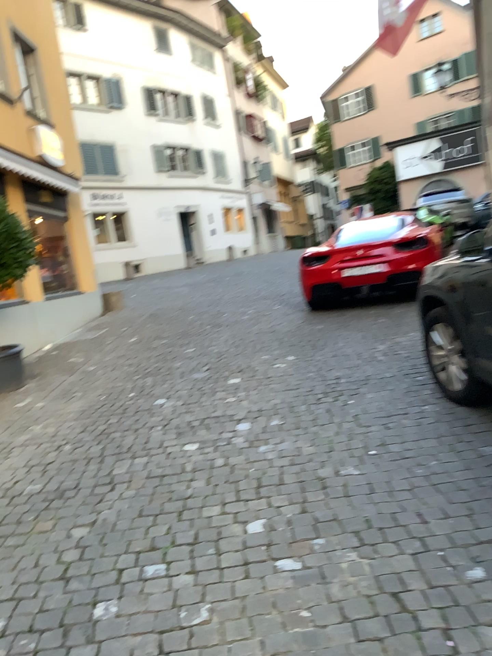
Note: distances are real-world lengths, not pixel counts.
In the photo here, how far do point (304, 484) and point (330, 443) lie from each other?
0.53m

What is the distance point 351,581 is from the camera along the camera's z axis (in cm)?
206

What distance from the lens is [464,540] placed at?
2238mm

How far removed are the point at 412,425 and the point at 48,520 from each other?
2.20m

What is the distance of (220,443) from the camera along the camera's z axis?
11.8 feet

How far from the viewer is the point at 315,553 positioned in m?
2.27

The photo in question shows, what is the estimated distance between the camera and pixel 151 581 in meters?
2.23

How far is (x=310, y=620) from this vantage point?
1898mm

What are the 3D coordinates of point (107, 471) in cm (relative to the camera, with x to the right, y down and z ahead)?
(-85, 94, 341)

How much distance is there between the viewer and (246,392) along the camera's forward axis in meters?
4.66

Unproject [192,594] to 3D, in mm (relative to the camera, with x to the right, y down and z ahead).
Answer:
(-203, 1058, 2117)

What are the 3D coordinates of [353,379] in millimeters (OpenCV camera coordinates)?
(898, 482, 4520)

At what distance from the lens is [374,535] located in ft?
7.70

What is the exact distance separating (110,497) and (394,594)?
168cm

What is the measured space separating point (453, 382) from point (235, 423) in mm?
1523

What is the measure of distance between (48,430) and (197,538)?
234 centimetres

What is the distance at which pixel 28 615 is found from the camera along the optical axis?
7.00ft

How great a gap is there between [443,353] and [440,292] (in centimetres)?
44
